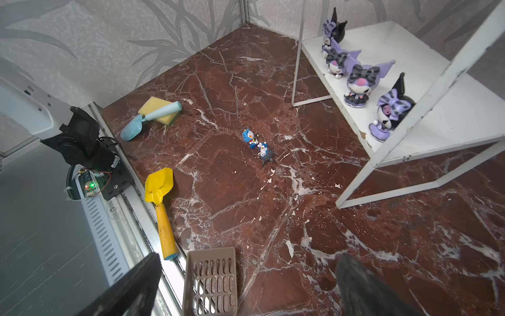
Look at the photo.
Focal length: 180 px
how far the brown slotted scoop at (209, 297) from gripper fingers 27.3 centimeters
